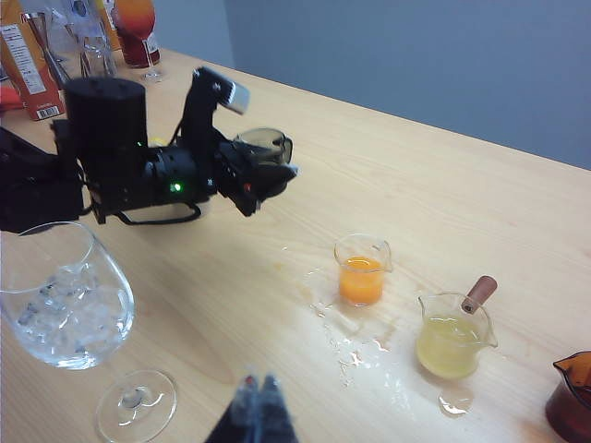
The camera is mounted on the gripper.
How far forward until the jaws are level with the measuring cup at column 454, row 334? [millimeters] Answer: The forward offset of the measuring cup at column 454, row 334 from the gripper's fingertips along the approach axis is 237 millimeters.
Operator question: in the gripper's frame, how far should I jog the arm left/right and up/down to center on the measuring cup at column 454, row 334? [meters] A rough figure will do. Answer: To center the measuring cup at column 454, row 334 on the tool axis, the gripper moves 0.16 meters to the right and 0.23 meters down.
